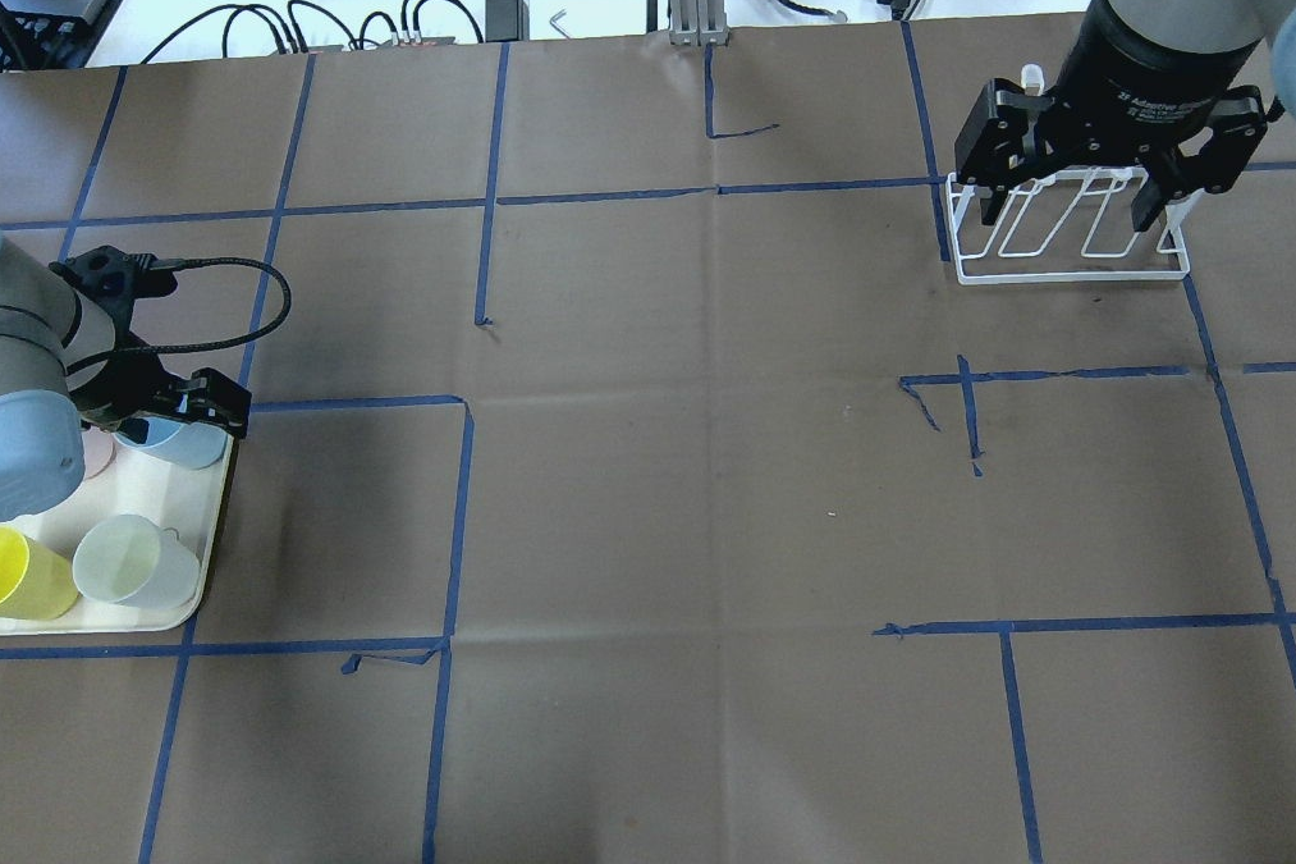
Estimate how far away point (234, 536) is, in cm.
84.5
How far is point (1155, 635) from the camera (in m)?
0.769
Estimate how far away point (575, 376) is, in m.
0.900
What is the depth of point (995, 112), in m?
0.469
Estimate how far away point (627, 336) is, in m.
0.913
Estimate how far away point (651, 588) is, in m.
0.804
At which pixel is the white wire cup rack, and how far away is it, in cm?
(1070, 227), 93.5 cm
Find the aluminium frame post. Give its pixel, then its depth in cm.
(696, 14), 102.9 cm
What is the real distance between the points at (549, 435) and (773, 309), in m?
0.261
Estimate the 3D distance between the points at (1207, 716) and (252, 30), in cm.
138.3
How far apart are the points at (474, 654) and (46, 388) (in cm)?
39.9
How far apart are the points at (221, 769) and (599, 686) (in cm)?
33.0
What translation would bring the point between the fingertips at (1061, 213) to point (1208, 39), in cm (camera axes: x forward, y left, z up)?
-18.3, 1.3, 3.4
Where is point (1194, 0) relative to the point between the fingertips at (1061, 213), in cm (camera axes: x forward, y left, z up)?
-19.8, 2.7, 4.4
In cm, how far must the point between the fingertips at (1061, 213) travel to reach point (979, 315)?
35.2
